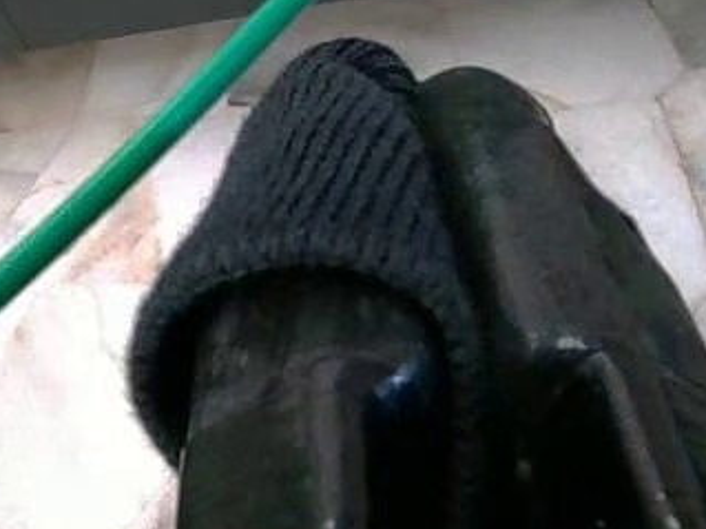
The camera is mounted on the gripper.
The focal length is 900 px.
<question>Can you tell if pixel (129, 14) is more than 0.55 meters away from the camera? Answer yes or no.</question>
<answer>yes</answer>
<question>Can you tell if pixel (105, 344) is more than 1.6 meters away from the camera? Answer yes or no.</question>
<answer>no</answer>
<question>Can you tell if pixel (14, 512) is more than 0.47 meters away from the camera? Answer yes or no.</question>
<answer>yes</answer>
